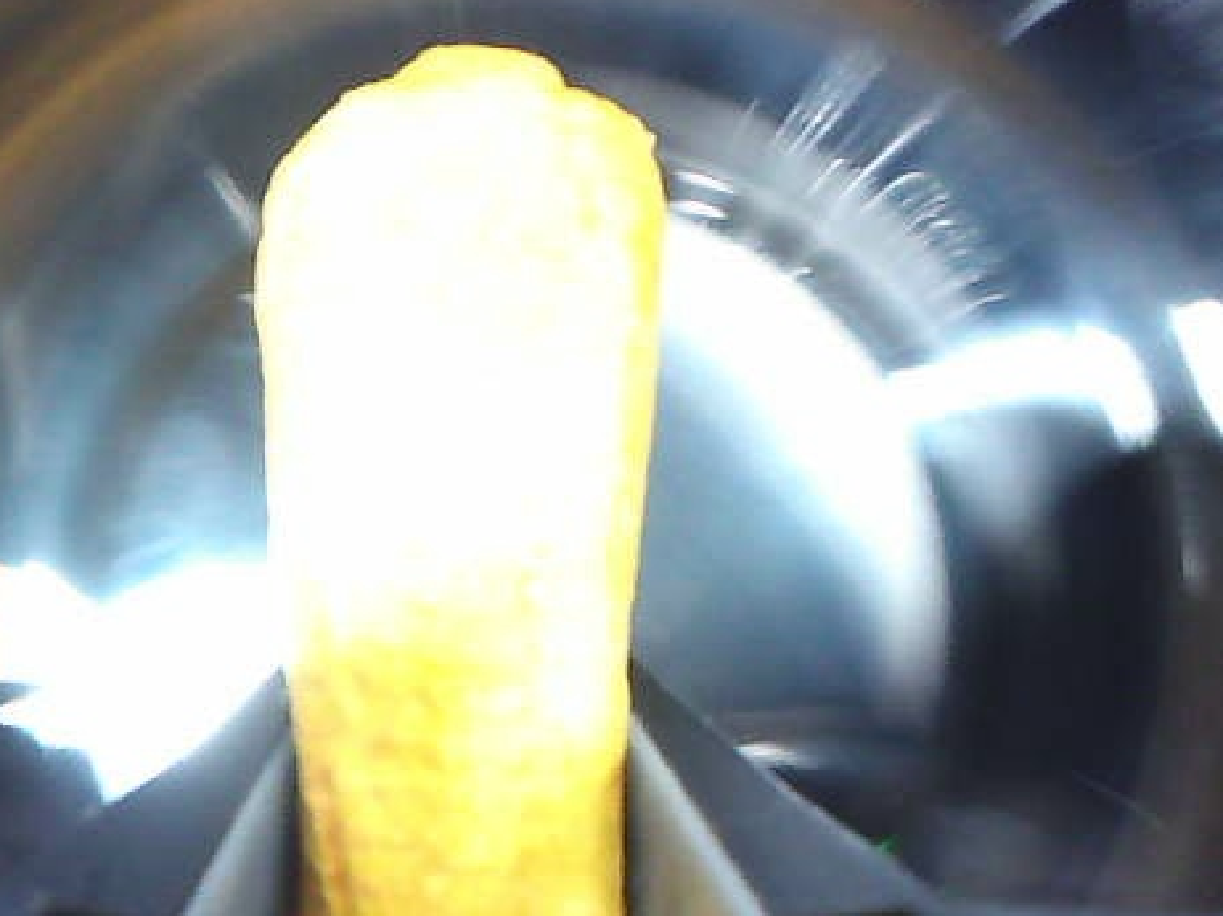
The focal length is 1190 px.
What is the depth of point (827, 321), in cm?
21.8
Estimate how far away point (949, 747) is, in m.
0.215
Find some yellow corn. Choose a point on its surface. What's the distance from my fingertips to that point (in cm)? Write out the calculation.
Where the fingertips would meet: pixel (457, 679), depth ≈ 13.4 cm
Yellow corn: pixel (461, 427), depth ≈ 9.6 cm
Forward = object depth - fingertip depth = 9.6 - 13.4 = -3.8 cm
Right of the fingertips ≈ 0.0 cm
Down from the fingertips ≈ -2.8 cm
Distance = sqrt(forward^2 + right^2 + down^2) = sqrt((-3.8)^2 + 0.0^2 + (-2.8)^2) = 4.7 cm
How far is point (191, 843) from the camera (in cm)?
9.0
